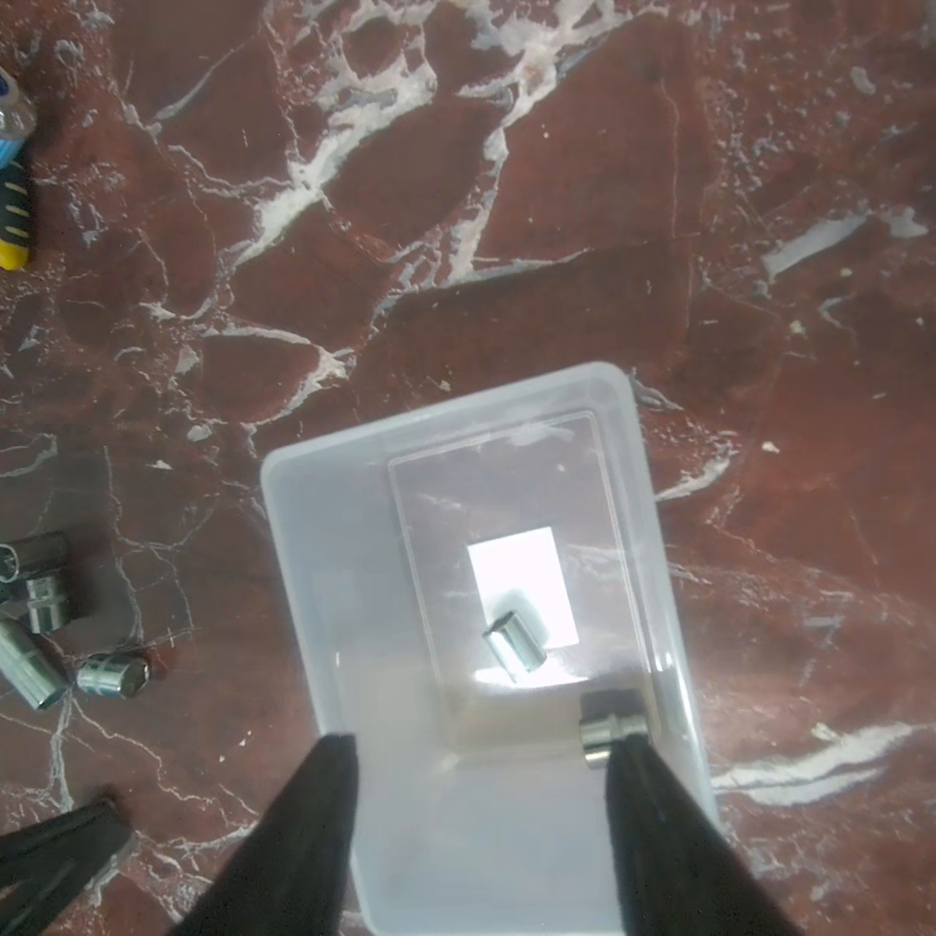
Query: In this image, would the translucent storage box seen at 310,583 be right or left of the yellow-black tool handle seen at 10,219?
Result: right
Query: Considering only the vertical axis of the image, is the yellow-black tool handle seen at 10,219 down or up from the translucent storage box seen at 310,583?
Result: up
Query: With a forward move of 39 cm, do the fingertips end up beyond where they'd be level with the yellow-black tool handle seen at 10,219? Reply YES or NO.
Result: YES
